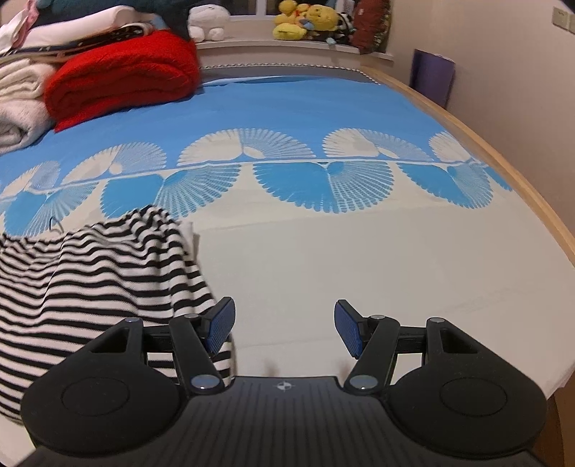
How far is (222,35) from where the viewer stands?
1043 millimetres

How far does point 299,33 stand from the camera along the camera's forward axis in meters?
1.078

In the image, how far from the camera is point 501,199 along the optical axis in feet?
1.562

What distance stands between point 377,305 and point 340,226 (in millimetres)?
136

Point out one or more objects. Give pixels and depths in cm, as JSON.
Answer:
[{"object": "folded red blanket", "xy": [122, 78], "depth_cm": 65.6}]

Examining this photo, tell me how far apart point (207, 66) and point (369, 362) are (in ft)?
4.767

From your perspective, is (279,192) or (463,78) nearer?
(279,192)

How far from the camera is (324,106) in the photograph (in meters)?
0.751

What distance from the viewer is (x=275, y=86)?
34.88 inches

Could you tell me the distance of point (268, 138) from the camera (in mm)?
580

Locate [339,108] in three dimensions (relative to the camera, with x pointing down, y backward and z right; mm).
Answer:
(-411, -749, 167)

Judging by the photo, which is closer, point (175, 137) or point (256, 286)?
point (256, 286)

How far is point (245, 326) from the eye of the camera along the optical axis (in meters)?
0.278

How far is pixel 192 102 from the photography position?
0.777 meters

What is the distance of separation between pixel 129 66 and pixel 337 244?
2.788ft

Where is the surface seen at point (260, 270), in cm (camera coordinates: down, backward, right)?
(3.5, -33.0, -3.0)

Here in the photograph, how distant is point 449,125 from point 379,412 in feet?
3.061

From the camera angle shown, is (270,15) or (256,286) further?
(270,15)
